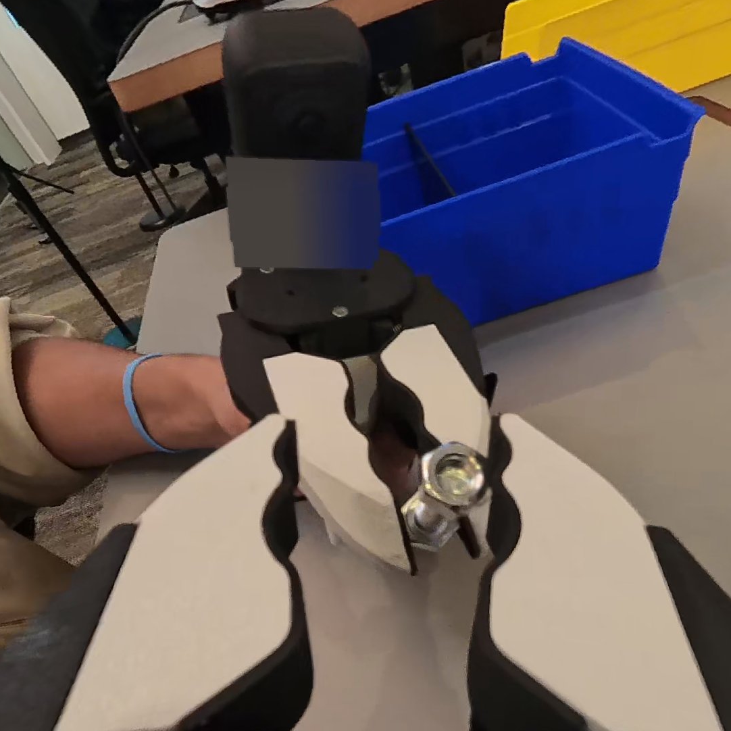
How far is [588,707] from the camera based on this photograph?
0.056m

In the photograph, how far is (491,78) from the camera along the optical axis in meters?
0.503

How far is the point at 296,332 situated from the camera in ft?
0.693

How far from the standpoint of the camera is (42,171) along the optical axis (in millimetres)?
4486

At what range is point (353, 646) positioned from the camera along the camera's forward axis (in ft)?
0.806

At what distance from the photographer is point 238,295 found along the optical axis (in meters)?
0.224

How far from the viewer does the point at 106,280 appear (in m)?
2.656

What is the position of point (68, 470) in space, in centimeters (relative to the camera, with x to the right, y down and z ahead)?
(-21.3, 8.2, 39.7)

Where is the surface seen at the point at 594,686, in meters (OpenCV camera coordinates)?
(0.028, 0.039, 0.058)

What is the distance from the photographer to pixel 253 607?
72 mm

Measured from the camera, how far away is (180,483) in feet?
0.328

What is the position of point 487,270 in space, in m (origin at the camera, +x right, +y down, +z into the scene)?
(0.083, -0.056, 0.376)
